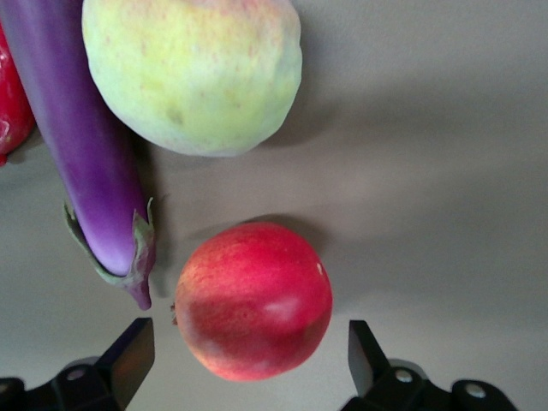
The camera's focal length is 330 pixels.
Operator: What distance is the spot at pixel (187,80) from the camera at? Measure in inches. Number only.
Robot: 4.0
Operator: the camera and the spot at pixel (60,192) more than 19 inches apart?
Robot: no
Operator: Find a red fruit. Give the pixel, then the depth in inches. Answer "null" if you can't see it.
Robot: (253,300), 5.6 inches
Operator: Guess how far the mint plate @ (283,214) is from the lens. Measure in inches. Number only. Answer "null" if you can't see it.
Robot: null
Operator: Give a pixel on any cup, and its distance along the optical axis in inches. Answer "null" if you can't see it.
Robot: null
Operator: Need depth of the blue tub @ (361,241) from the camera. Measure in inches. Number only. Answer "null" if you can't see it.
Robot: null
